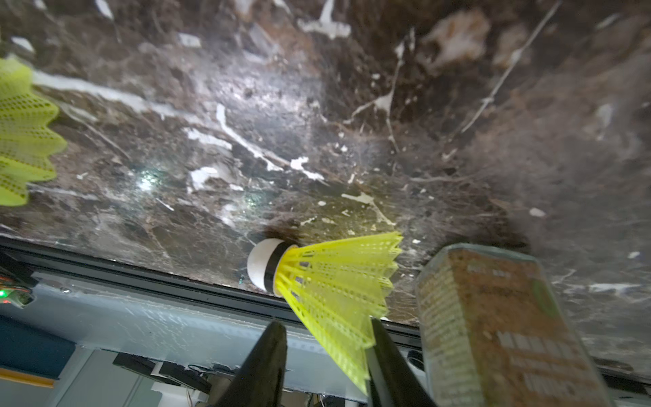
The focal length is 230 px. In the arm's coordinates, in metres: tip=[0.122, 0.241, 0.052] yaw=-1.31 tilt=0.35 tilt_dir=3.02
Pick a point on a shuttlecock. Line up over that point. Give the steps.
Shuttlecock: at (319, 274)
Going straight down, the gripper lands at: (334, 263)
Gap right in the image ≈ -0.007 m
Gap up in the image ≈ -0.001 m
Image right, in the arm's axes = (cos(yaw), sin(yaw)) = (cos(-1.31), sin(-1.31)) = (0.258, -0.966)
Image up, in the arm's axes = (-sin(yaw), cos(yaw)) = (0.966, 0.258)
Move = gap right · image right + gap up · image up = -0.007 · (0.258, -0.966) + (-0.001) · (0.966, 0.258) = (-0.003, 0.007) m
Goal = tip + move = (0.122, 0.241) + (-0.003, 0.007) = (0.119, 0.248) m
Length of the move = √((-0.003)² + 0.007²) = 0.008 m
Lined up to begin with (within 0.02 m)? 0.008 < 0.02, so yes
